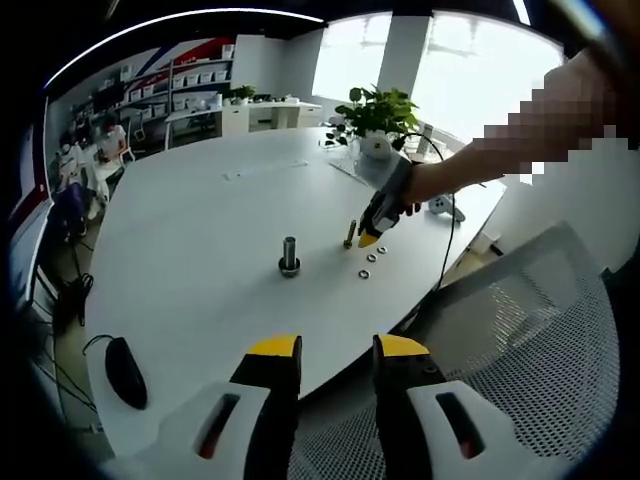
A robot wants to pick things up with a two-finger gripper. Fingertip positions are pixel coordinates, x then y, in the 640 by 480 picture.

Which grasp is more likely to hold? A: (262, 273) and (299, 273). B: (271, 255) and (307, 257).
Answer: B

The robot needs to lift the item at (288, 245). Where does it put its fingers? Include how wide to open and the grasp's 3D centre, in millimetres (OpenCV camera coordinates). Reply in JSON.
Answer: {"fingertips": [[274, 254], [304, 256]], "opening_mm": 47, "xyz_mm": [-71, 19, 326]}

